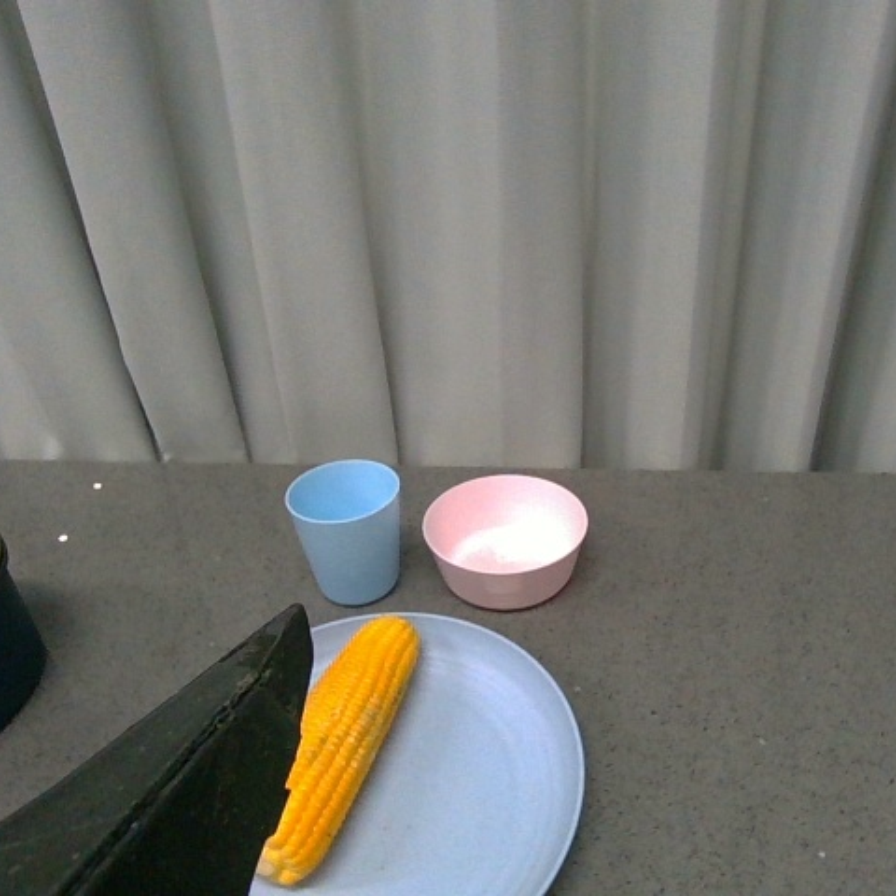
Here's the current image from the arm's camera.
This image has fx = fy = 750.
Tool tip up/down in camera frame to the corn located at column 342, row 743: Down
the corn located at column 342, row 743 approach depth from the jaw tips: 18 centimetres
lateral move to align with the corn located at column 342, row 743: Left by 11 centimetres
